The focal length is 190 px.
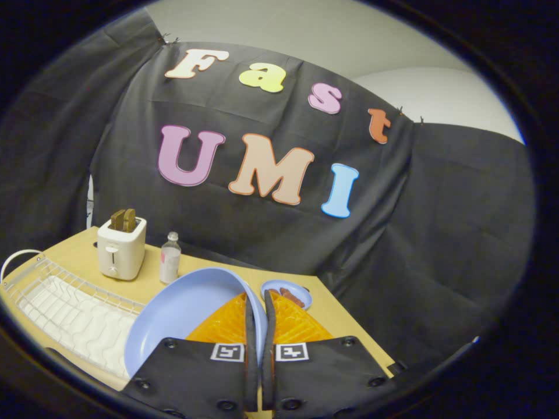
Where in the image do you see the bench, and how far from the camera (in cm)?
[345, 325], 51.7 cm

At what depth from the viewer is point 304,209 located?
0.876 meters

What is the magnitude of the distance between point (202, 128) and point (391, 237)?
1.148m

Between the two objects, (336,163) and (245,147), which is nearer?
(245,147)

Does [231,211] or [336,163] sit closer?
[231,211]

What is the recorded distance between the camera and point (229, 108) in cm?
71.9

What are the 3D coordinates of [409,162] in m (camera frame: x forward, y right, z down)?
(0.943, 0.807, -0.341)

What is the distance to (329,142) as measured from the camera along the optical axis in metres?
0.857

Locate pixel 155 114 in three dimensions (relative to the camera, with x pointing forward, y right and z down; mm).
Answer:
(630, -548, -515)

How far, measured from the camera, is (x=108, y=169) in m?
0.600

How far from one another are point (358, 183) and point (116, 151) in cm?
120.1

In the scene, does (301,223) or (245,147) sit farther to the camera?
(301,223)

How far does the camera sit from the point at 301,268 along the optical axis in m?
0.891

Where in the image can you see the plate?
(181,317)

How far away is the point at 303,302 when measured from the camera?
59.1cm

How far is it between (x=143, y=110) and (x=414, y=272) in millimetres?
1604

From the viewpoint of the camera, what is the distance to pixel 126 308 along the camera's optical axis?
0.932ft

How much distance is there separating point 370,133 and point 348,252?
764 mm

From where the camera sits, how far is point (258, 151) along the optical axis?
0.783 metres
